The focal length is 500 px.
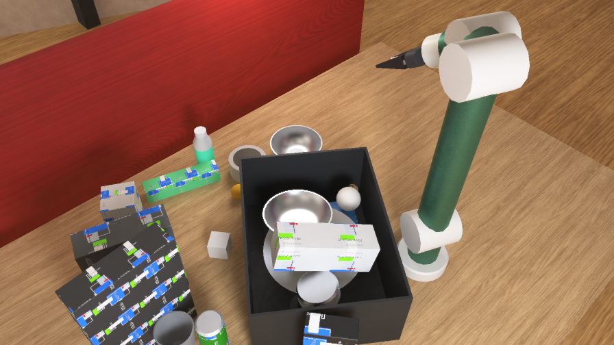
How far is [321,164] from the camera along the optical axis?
1.203 m

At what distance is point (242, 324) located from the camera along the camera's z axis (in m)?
1.060

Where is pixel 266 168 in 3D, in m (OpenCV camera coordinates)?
(-0.094, -0.009, 1.188)

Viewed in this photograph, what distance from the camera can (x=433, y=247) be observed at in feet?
3.466

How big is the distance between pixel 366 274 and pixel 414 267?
0.355ft

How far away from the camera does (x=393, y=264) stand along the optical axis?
1.017 metres

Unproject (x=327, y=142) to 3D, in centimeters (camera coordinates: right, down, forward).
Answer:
(5.8, -8.5, 144.2)

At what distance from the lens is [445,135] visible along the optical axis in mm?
866

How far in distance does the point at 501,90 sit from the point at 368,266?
437 millimetres

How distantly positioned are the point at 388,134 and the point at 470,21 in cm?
62.2

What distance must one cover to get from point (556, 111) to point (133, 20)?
2.091 metres

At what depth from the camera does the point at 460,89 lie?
2.497 ft

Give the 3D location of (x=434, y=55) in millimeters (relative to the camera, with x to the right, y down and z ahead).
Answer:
(243, -222, 957)

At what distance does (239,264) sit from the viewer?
1160mm

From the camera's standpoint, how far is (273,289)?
1.112m

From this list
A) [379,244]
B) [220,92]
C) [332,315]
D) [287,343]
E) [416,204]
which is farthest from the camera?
[220,92]

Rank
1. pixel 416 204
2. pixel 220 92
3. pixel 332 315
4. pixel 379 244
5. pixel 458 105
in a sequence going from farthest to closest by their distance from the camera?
1. pixel 220 92
2. pixel 416 204
3. pixel 379 244
4. pixel 332 315
5. pixel 458 105

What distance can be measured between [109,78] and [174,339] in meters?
0.656

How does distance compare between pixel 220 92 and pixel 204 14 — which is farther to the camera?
pixel 220 92

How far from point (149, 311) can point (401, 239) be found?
1.885 feet

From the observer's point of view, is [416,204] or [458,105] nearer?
[458,105]

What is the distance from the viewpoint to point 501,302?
1101 millimetres

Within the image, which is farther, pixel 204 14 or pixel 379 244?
pixel 204 14
